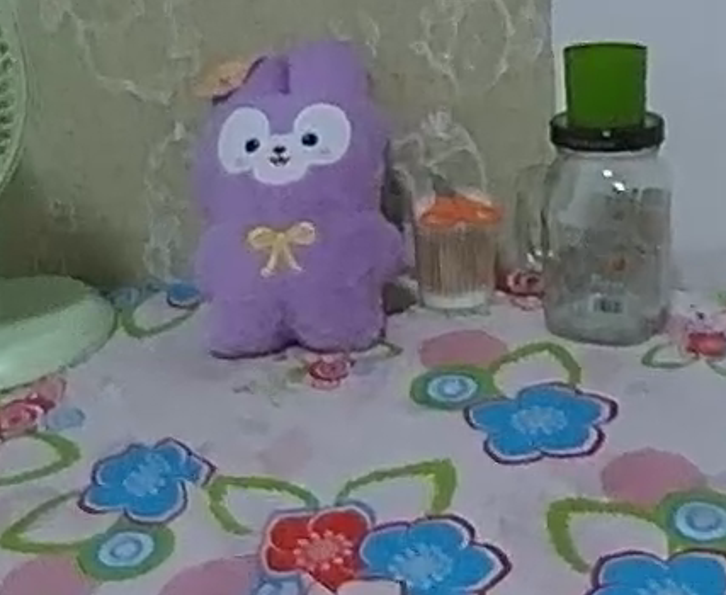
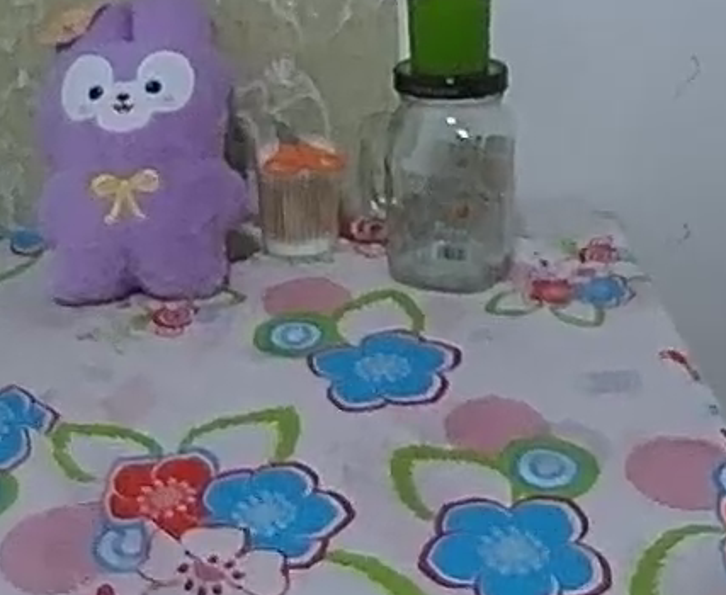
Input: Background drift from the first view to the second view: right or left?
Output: left
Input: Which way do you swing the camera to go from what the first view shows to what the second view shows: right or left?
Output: right
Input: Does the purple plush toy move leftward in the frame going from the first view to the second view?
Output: yes
